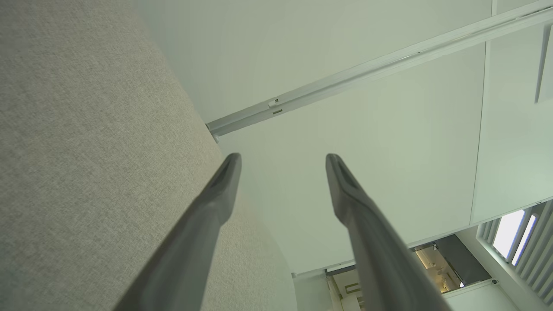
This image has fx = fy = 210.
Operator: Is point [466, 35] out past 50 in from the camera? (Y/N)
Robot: N
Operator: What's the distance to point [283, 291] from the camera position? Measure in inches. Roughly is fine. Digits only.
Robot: 19
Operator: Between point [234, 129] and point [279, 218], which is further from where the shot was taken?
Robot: point [279, 218]
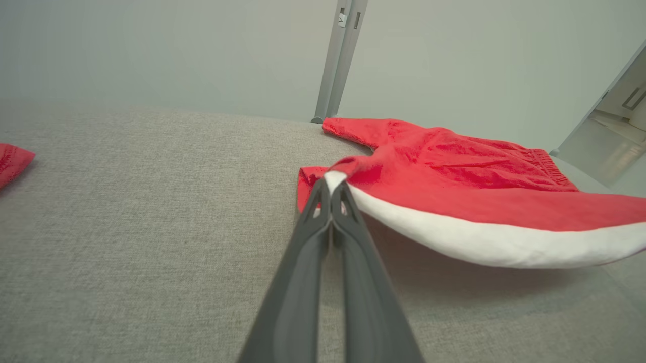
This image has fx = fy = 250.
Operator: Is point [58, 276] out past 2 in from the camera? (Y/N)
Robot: Y
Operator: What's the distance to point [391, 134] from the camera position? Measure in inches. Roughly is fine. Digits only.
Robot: 13
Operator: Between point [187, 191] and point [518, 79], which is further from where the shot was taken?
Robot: point [518, 79]
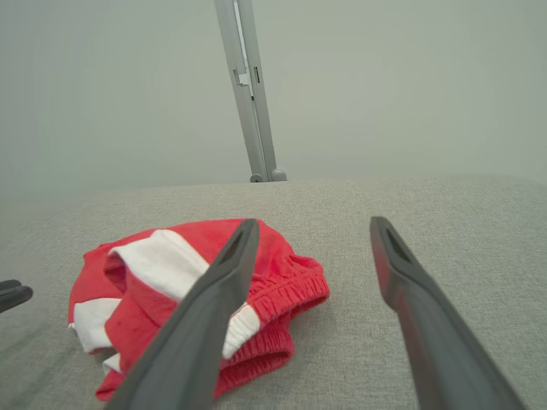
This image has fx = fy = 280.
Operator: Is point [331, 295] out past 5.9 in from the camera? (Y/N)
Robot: Y
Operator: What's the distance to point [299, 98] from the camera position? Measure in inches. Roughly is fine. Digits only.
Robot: 27
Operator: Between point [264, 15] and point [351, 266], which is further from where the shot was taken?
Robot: point [264, 15]
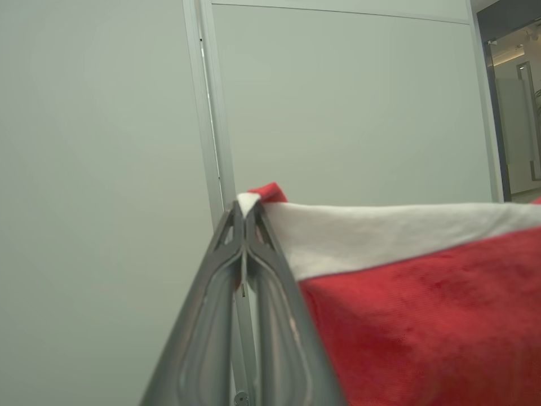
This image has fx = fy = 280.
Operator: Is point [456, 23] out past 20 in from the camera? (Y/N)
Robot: Y
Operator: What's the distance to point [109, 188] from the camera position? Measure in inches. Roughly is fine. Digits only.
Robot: 23
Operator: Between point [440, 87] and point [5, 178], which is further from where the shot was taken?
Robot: point [440, 87]
